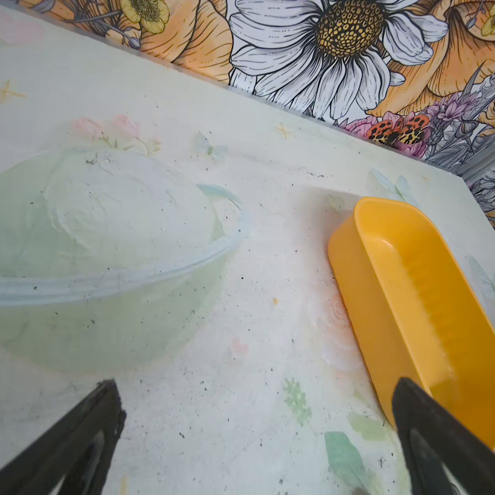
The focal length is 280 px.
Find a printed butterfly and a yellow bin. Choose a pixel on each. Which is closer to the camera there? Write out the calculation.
Printed butterfly: pixel (387, 133), depth ≈ 61.2 cm
Yellow bin: pixel (426, 335), depth ≈ 36.8 cm
Depths: 36.8 < 61.2
Closer to the camera: yellow bin
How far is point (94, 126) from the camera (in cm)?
28.8
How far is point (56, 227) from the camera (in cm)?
22.4
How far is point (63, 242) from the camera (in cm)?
22.0
